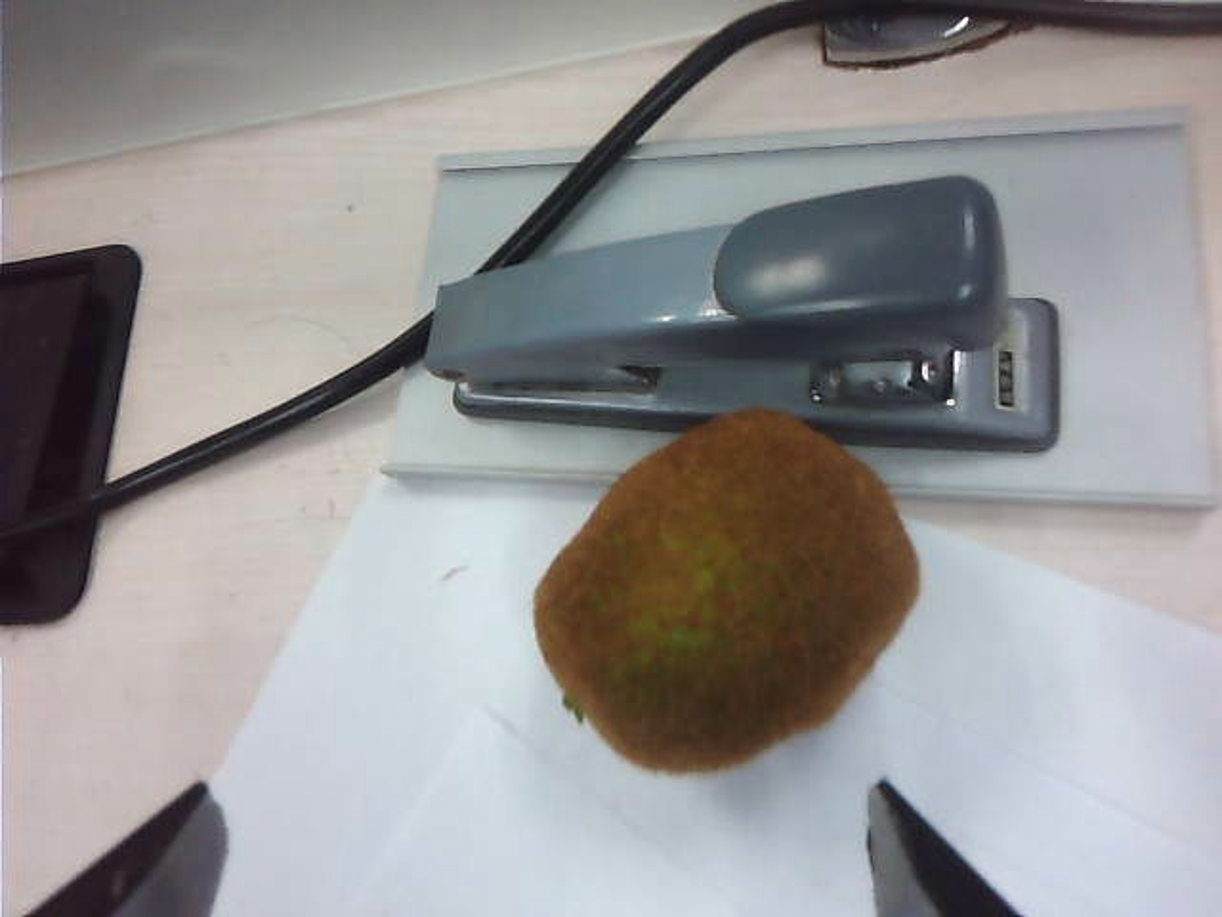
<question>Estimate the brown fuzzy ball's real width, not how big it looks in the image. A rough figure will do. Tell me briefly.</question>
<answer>Around 6 centimeters, I'd say.</answer>
